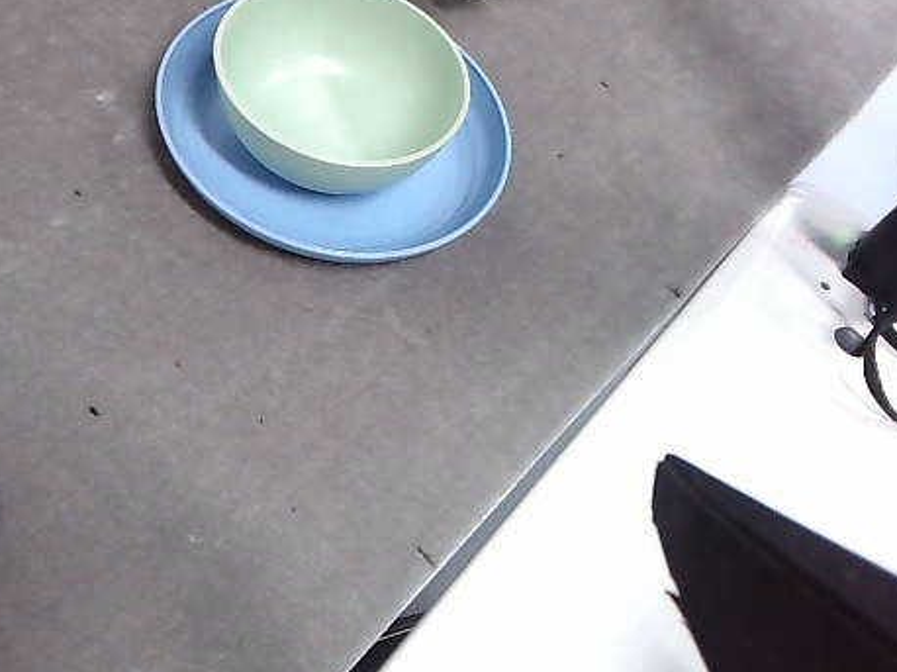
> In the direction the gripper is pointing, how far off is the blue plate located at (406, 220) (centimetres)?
35.6 cm.
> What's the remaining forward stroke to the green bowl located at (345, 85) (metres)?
0.425 m.
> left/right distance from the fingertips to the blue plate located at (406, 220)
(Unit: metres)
Right 0.041 m.
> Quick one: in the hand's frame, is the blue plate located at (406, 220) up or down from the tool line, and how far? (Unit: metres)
Down 0.072 m.
